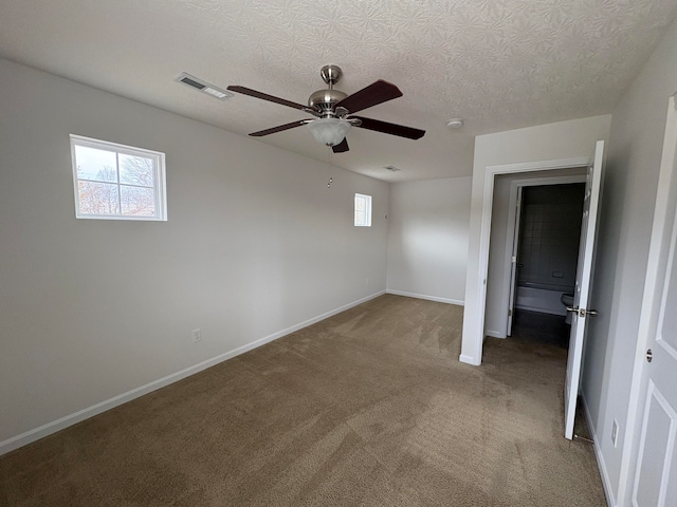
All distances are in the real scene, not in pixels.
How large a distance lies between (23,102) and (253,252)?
6.73 ft

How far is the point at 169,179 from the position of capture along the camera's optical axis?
2.52 meters

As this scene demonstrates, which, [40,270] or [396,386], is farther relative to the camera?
[396,386]

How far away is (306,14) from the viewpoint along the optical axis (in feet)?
4.17

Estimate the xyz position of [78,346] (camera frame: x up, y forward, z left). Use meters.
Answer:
(-0.69, 2.09, 1.92)

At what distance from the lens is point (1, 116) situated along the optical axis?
171cm

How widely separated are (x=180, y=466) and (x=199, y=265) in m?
1.64

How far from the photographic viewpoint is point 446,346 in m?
3.50

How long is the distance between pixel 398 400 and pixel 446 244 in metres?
3.76

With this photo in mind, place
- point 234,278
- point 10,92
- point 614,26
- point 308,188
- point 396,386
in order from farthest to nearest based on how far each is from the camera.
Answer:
1. point 308,188
2. point 234,278
3. point 396,386
4. point 10,92
5. point 614,26

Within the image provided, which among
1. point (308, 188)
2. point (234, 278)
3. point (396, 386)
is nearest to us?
point (396, 386)

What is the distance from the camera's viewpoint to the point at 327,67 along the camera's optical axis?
5.41 feet

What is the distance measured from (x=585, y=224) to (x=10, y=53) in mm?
3934

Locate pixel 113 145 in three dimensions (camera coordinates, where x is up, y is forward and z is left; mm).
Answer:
(844, 2199, 1749)

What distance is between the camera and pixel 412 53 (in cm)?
153

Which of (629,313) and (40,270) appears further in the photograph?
(40,270)

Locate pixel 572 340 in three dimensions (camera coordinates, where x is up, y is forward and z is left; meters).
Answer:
(-0.68, 2.21, -1.83)

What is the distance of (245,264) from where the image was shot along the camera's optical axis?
3.24 meters

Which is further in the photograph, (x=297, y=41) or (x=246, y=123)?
(x=246, y=123)

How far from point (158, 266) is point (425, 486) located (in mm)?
2569

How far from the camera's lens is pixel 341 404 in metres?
2.36

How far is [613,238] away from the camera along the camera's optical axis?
1884 millimetres

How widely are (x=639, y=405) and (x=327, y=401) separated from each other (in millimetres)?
1916
